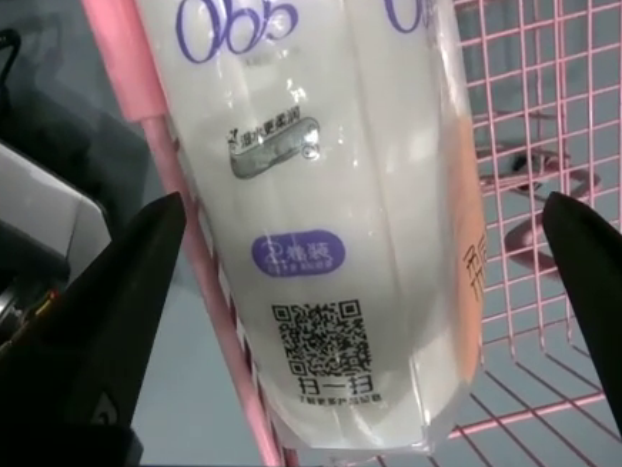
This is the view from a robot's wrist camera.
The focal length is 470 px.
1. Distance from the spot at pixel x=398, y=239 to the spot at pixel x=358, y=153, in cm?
2.7 cm
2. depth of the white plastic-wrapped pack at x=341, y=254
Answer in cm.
12.4 cm
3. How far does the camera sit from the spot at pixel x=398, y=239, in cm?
12.7 cm
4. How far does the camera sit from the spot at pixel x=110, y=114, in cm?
79.6 cm
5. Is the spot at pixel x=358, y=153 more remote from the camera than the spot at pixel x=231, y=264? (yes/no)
no
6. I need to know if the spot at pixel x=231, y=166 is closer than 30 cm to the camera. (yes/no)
yes
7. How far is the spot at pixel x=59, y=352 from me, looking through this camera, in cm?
7.6 cm
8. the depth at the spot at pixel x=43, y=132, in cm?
77.6 cm
